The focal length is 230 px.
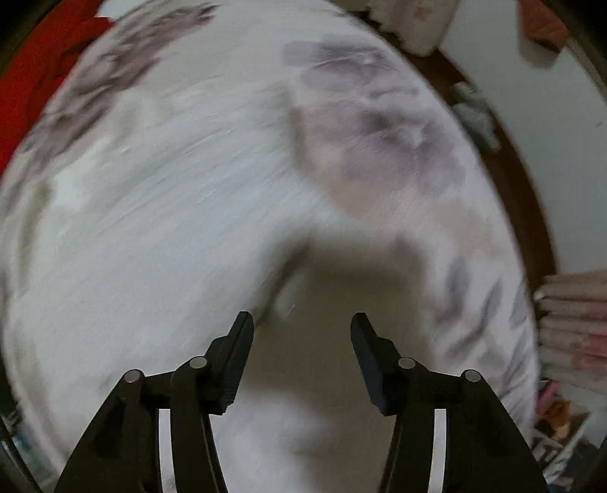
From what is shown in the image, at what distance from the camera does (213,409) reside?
2.43 inches

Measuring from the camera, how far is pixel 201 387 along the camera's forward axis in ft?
0.21

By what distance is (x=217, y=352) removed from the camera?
0.261 ft

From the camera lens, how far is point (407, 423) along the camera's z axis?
0.05m

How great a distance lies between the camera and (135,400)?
0.165 feet

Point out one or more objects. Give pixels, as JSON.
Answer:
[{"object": "garment", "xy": [159, 212]}]

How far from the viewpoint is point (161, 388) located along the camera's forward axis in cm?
6.1
